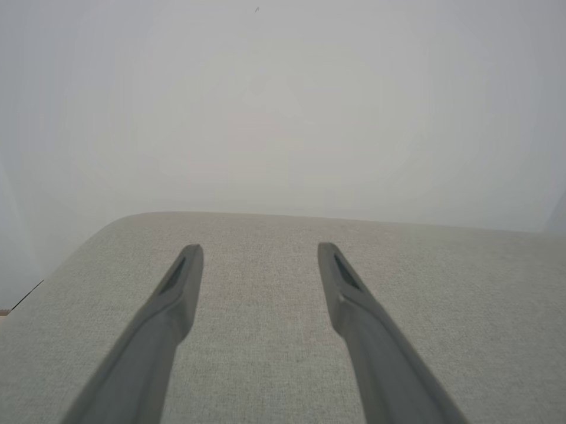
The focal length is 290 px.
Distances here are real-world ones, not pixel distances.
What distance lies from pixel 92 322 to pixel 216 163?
0.414m

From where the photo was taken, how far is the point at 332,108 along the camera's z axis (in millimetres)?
579

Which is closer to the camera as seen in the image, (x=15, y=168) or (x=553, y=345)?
(x=553, y=345)

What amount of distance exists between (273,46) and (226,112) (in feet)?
0.496

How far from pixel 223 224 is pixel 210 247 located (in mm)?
61

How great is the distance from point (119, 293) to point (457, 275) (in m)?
0.373

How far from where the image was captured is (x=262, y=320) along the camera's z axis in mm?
276

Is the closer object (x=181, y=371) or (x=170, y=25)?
(x=181, y=371)

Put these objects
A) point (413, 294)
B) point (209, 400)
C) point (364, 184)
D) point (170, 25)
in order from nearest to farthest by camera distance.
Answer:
1. point (209, 400)
2. point (413, 294)
3. point (170, 25)
4. point (364, 184)

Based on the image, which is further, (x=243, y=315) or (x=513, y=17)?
(x=513, y=17)

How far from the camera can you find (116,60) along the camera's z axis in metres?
0.506

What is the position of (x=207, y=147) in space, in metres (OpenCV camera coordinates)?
(-0.161, -0.136, 0.604)

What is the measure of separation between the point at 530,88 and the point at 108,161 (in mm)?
890

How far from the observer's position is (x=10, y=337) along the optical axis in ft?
0.824

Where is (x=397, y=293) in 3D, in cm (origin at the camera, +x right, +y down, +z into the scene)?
(11.8, 8.5, 30.7)

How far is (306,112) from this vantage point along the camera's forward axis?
58.0 cm

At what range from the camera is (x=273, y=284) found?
0.318 meters

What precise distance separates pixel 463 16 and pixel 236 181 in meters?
0.519

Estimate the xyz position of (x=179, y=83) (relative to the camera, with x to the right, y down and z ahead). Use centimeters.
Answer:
(-19.8, -24.7, 53.6)

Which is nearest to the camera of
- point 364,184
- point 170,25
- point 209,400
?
point 209,400

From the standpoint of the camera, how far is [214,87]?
1.785 ft

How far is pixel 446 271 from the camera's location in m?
0.339

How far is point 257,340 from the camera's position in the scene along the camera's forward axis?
25.9 cm
